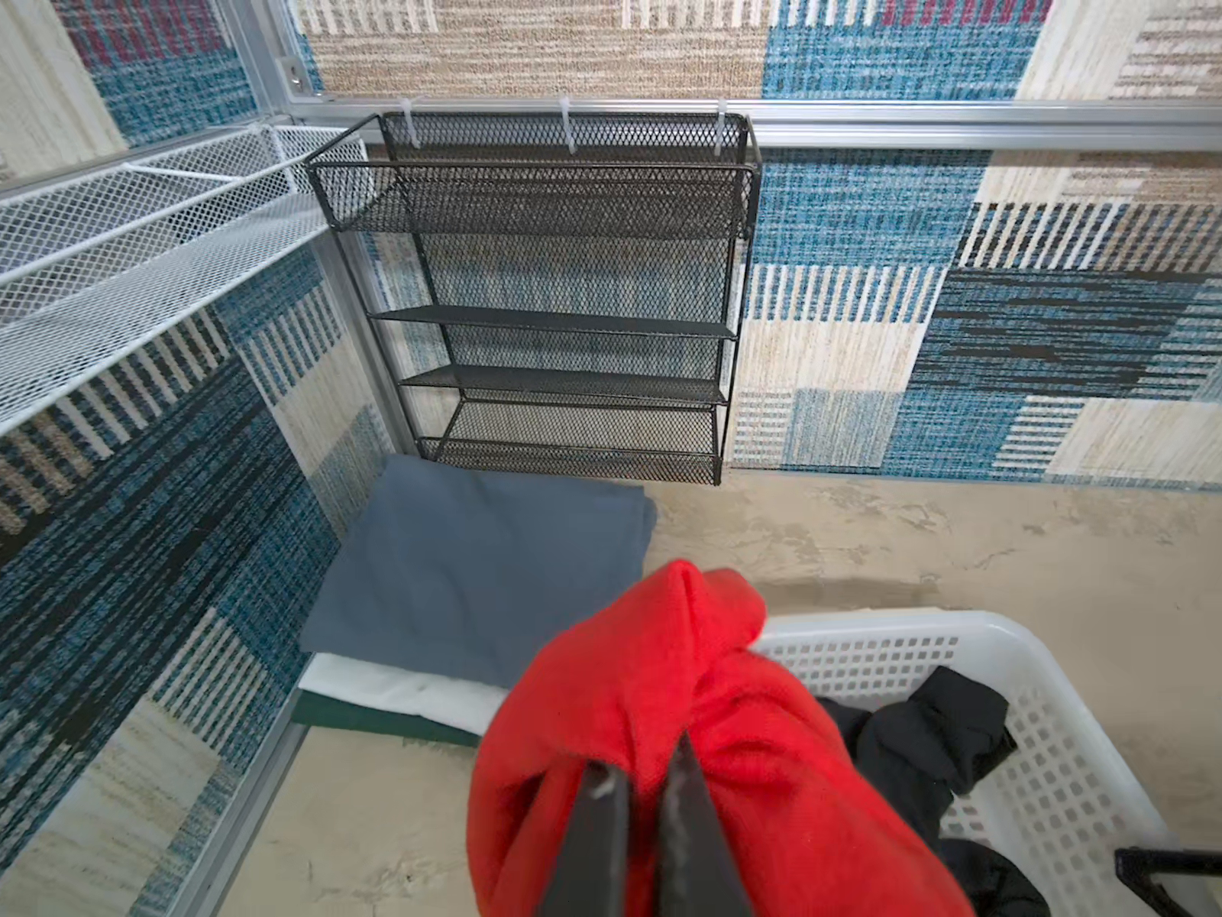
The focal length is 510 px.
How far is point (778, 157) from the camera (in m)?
0.478
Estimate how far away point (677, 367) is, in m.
0.602
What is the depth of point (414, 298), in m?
0.592
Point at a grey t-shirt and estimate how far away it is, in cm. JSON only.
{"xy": [482, 572], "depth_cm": 47.8}
